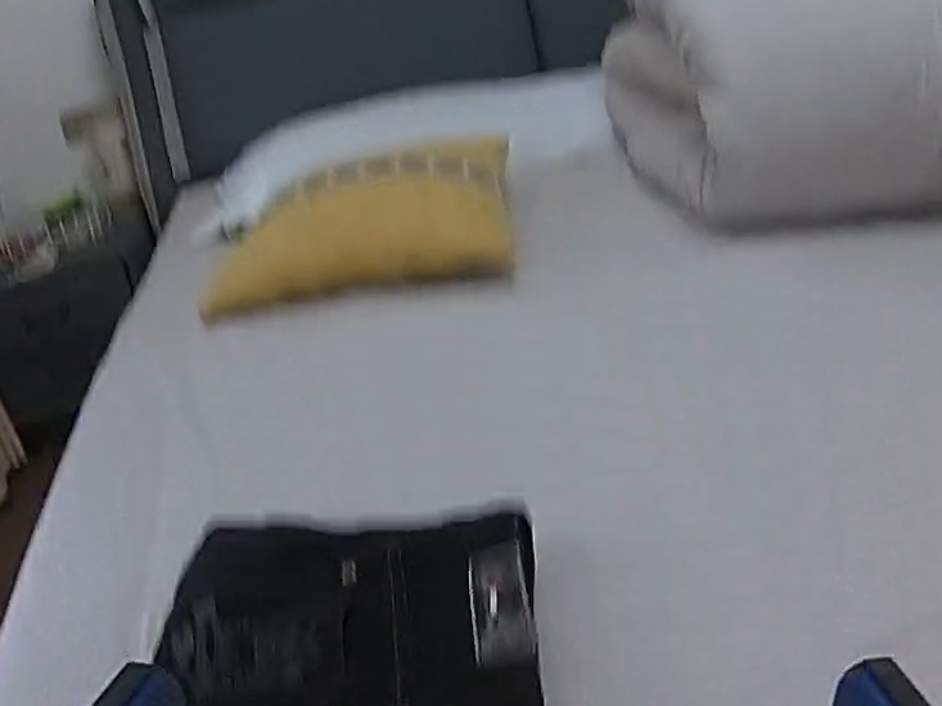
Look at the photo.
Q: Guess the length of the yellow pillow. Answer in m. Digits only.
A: 0.45
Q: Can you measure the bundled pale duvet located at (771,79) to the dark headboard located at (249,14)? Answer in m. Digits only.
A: 1.30
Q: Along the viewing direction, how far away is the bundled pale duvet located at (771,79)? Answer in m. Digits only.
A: 1.03
